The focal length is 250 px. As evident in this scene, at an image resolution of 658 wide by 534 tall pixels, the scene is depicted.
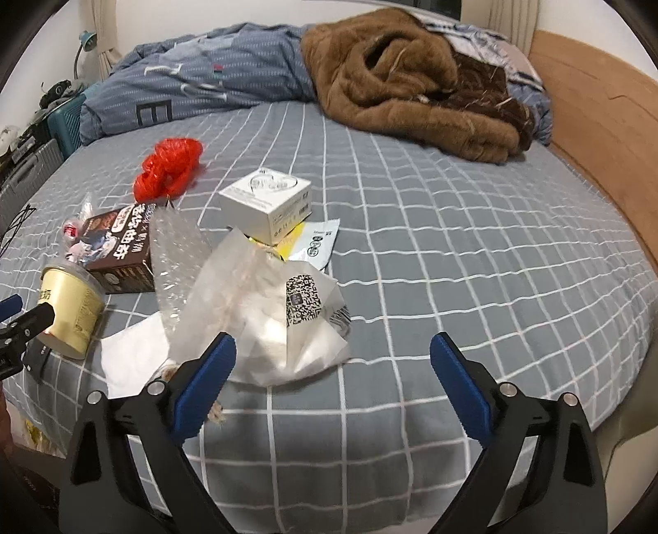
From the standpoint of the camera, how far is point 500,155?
0.449m

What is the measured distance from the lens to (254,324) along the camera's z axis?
0.479 feet

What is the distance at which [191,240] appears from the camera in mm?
183

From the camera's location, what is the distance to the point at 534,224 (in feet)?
0.997

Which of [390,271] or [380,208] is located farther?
[380,208]

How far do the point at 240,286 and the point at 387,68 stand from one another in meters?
0.619

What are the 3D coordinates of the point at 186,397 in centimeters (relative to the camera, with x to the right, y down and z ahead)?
(-4.7, 4.1, 6.3)

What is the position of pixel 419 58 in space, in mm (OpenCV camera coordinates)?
(206, -515, 437)

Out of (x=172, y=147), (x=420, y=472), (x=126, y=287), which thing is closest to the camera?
(x=420, y=472)

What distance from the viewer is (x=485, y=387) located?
0.067 m

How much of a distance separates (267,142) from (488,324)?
1.528ft

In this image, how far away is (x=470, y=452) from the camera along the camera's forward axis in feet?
0.441

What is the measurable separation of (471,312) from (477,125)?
0.396 meters

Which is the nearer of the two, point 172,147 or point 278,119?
point 172,147

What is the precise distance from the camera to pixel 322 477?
0.124 meters

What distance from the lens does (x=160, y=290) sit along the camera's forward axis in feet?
0.493

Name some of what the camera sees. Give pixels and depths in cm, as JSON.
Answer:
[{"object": "blue duvet", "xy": [197, 90], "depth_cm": 55.0}, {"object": "small white box", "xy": [267, 201], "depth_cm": 22.4}, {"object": "brown fleece blanket", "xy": [415, 82], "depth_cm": 47.6}, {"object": "white tissue", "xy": [131, 349], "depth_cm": 15.3}, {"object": "QR label", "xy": [304, 300], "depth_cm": 14.9}]

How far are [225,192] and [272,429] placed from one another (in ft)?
0.704
